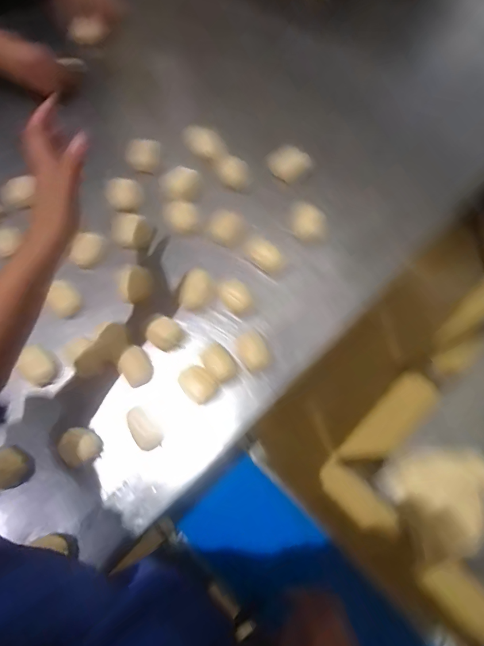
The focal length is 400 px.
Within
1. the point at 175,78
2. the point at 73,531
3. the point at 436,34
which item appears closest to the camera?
the point at 73,531

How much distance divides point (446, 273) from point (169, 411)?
3.853 feet

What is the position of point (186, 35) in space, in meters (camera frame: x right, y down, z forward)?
(-0.117, -0.606, 0.835)

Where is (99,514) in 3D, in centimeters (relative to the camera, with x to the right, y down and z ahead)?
(-19.2, 25.7, 53.2)

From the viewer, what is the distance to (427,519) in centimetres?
43.2

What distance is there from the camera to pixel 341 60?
1.028 meters

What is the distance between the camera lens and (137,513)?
0.535 metres

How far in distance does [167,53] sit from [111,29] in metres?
0.116

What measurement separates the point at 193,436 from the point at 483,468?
371 mm

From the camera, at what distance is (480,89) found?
1.269 meters

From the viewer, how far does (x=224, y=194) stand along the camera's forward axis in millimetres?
679

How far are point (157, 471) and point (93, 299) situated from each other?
0.290m

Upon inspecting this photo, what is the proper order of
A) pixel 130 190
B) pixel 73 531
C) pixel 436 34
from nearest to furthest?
pixel 73 531 → pixel 130 190 → pixel 436 34

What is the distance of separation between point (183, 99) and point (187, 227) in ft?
1.504

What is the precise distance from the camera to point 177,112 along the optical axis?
94.7 centimetres

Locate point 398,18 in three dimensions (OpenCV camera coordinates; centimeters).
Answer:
(40.2, -78.4, 101.8)

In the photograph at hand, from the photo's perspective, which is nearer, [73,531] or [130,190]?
[73,531]

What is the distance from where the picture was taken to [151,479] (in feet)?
1.834

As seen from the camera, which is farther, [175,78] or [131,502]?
[175,78]

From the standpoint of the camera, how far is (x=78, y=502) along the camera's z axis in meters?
0.536

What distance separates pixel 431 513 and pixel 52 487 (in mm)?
483

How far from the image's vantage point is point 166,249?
25.90 inches
